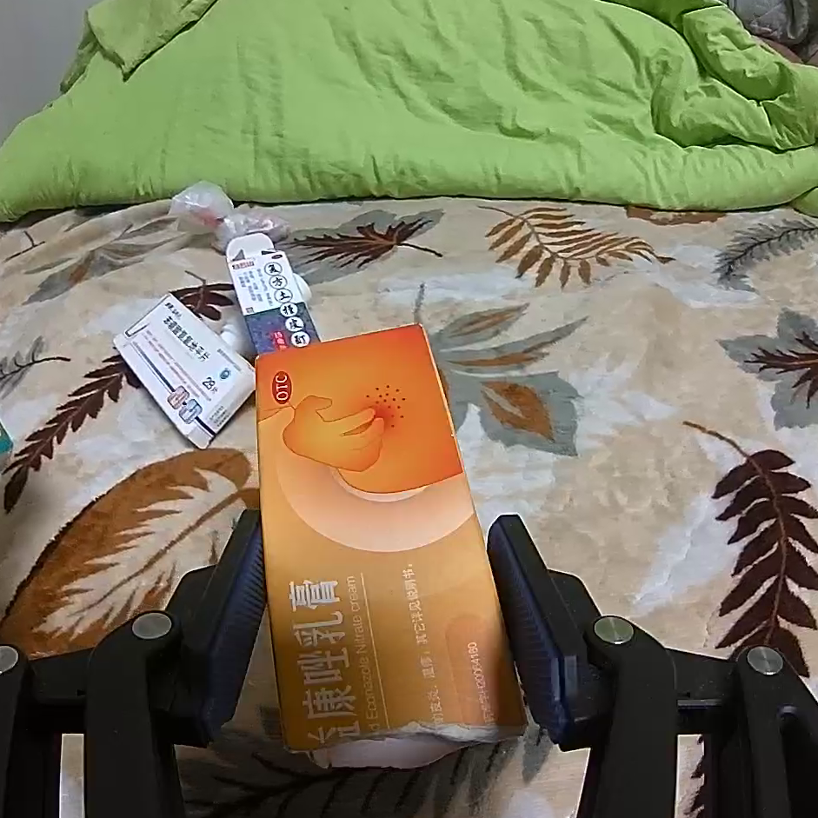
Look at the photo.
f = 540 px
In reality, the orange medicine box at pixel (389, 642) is 45 millimeters wide.
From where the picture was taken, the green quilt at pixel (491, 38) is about 516 millimeters away.
